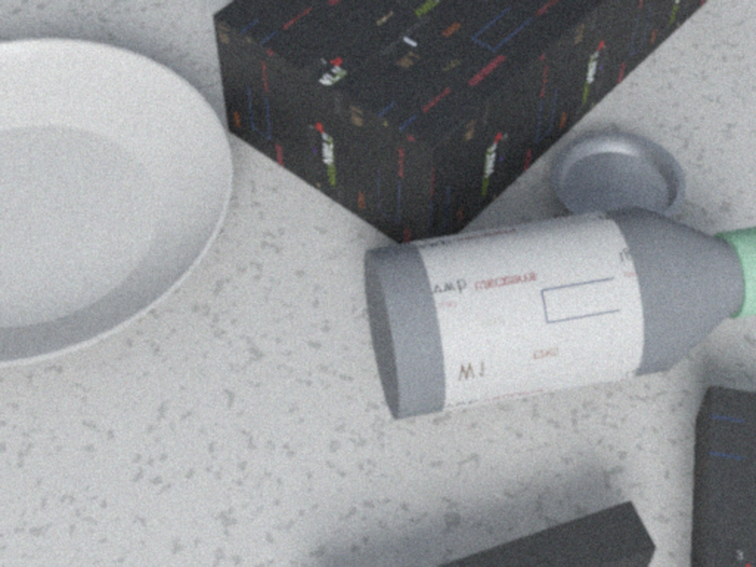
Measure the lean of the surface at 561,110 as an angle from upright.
0°

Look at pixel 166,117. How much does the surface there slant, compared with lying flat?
32°

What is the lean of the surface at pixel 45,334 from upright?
62°

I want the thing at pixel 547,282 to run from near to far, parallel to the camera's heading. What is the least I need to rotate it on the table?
78°

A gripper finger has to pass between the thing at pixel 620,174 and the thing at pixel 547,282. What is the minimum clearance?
20 mm

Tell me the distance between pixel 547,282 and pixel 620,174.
116 mm

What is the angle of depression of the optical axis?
52°

